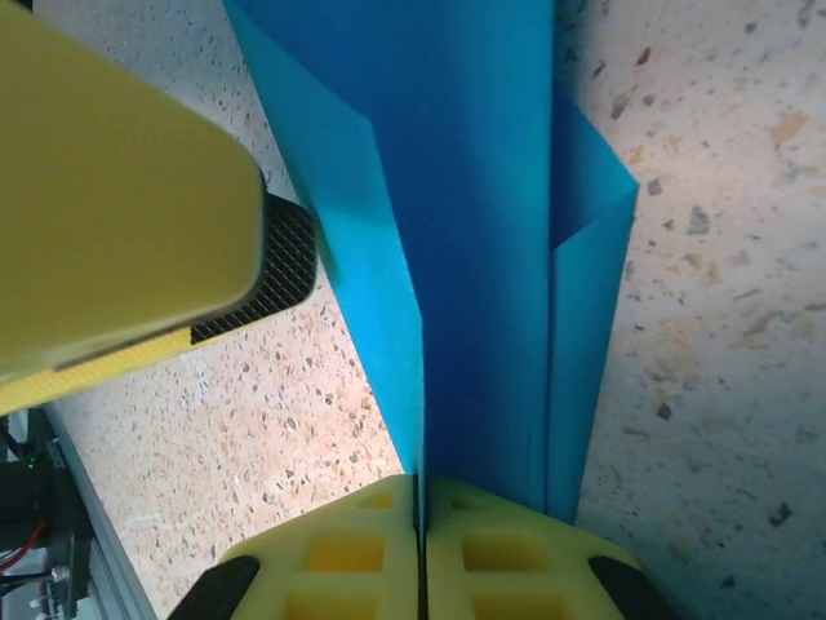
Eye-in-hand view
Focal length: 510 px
fingertip distance (the bright blue pointed paper plane near (471,203)) - 5.4 centimeters.
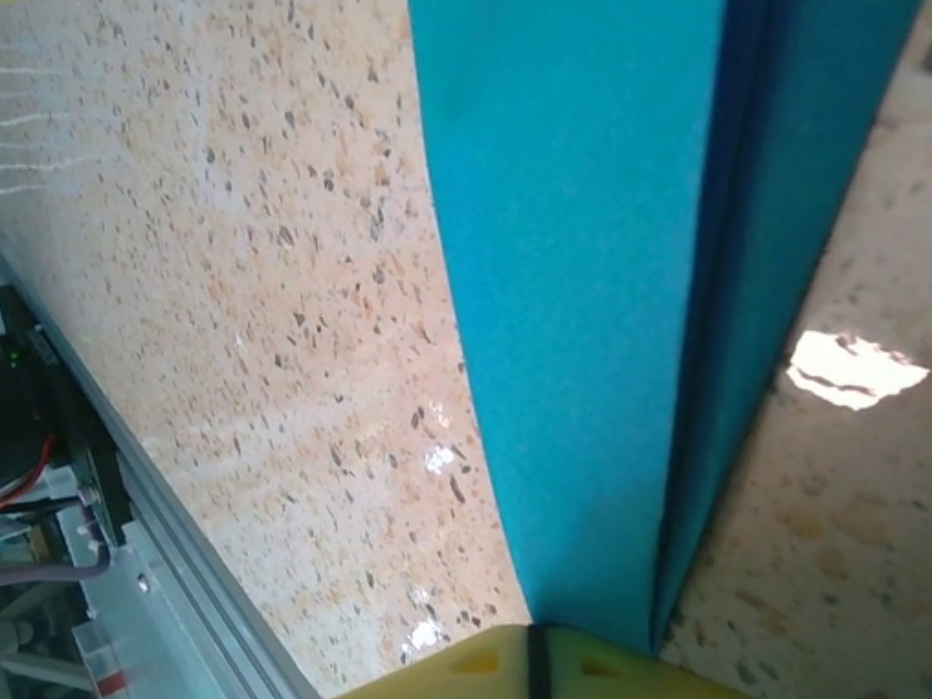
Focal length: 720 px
fingertip distance (the bright blue pointed paper plane near (650,116)) - 6.9 centimeters.
